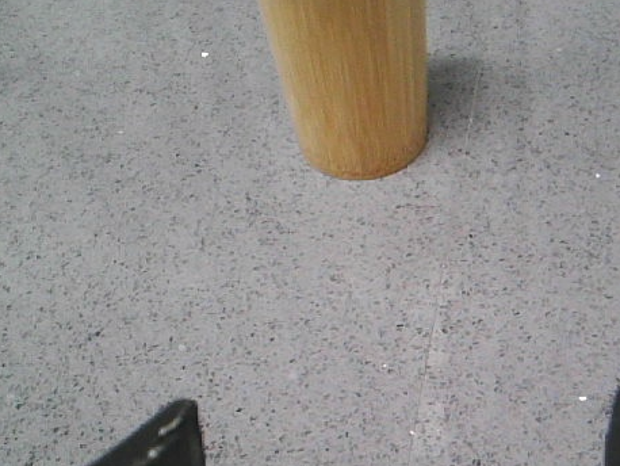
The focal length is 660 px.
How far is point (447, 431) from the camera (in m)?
0.294
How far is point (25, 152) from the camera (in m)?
0.415
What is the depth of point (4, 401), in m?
0.314
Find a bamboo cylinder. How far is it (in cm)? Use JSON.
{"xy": [343, 12], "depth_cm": 29.7}
